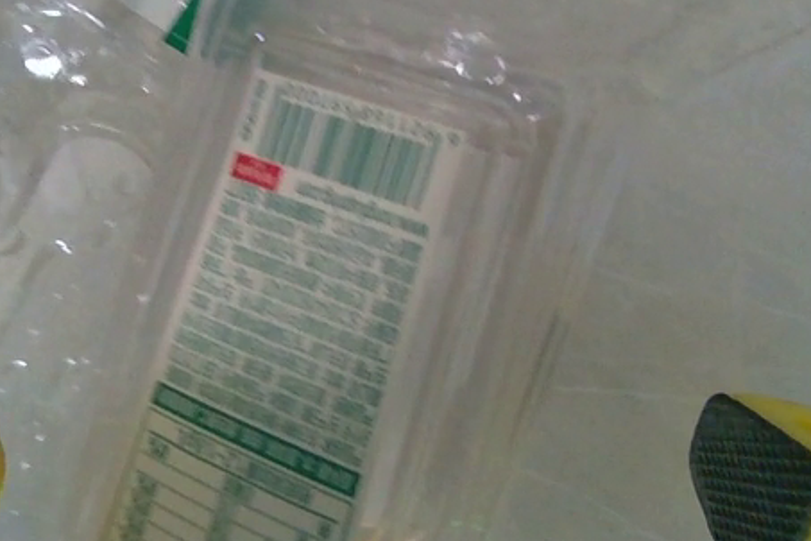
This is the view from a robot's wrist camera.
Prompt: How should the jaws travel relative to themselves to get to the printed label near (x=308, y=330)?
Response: 4 millimeters left; 22 millimeters up; 6 millimeters back

